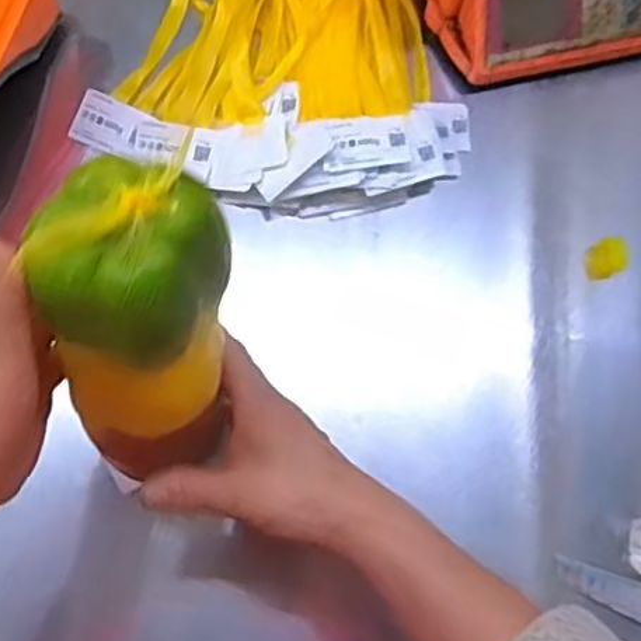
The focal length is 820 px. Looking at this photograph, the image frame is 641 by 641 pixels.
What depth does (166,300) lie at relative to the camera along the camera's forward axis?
13.05 inches

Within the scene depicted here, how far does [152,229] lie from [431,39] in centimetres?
42.9

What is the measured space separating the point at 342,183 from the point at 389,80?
0.350ft

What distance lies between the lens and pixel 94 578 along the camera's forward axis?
722mm

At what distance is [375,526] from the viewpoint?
433mm

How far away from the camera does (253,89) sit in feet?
1.997

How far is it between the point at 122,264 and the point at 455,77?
43.5 cm

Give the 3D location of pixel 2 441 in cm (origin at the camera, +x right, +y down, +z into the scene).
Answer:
(-13.9, 5.2, 34.8)

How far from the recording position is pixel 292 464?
44.5cm

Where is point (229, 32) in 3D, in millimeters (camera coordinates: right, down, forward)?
(-72, -225, 618)

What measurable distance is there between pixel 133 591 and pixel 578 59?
591mm

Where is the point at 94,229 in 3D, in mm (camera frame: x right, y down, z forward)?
(-89, -36, 312)

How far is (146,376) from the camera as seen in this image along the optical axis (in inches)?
14.81

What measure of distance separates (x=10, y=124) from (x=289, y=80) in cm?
22.2

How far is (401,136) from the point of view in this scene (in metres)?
0.595

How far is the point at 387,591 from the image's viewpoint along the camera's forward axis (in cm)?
43.2

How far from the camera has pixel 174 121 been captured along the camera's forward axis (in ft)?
1.992
